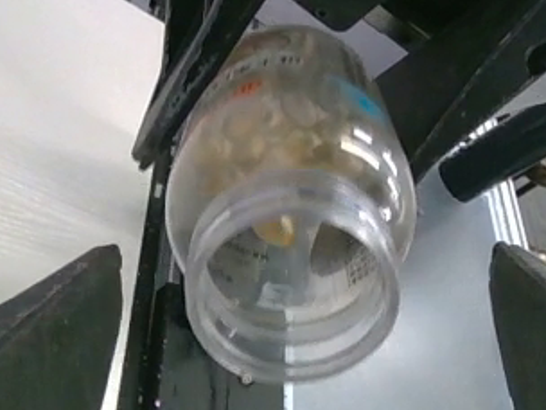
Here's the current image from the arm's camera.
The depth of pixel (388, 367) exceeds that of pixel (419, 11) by 18.9 inches.
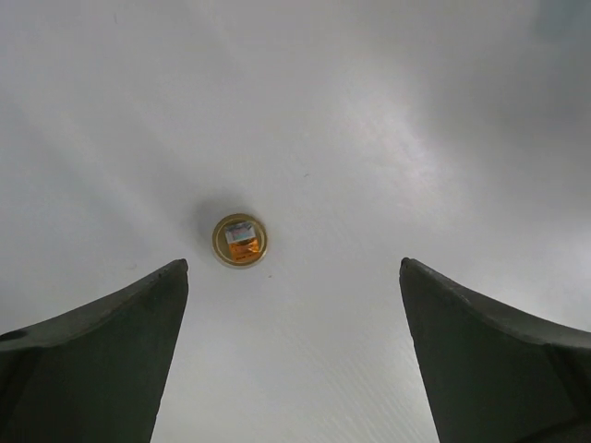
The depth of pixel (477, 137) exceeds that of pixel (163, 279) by 5.2 inches.
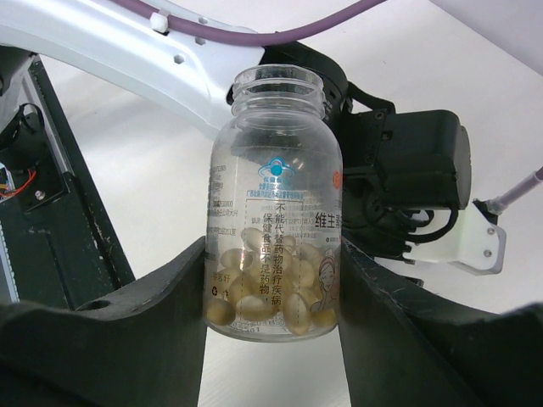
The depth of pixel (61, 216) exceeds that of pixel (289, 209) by 15.4 inches.
